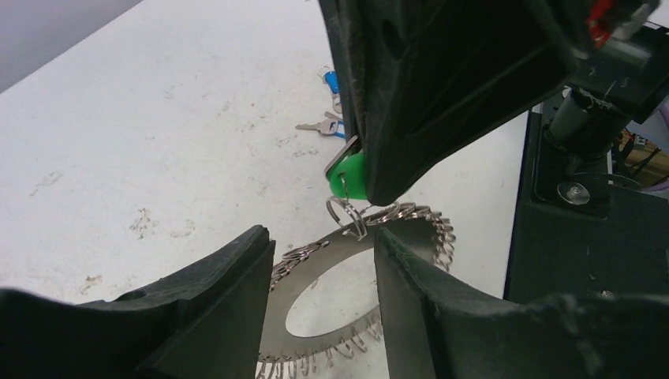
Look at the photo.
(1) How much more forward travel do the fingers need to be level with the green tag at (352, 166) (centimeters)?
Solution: 0.6
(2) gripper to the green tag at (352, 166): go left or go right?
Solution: right
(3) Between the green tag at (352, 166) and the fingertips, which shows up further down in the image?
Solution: the fingertips
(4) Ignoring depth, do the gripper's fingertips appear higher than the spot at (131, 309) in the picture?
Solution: yes
